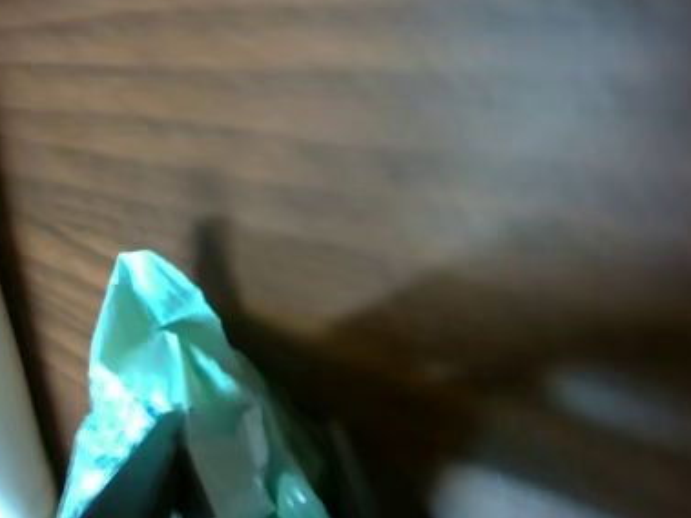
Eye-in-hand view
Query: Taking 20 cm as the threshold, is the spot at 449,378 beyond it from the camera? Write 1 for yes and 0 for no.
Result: 0
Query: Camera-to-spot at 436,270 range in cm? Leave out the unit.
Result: 8.8
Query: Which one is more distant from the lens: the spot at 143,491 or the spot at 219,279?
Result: spot at 219,279
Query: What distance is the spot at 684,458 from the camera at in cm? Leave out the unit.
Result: 8.2
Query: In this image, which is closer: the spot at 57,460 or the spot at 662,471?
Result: spot at 662,471
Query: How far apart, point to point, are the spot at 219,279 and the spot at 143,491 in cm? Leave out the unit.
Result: 4.9
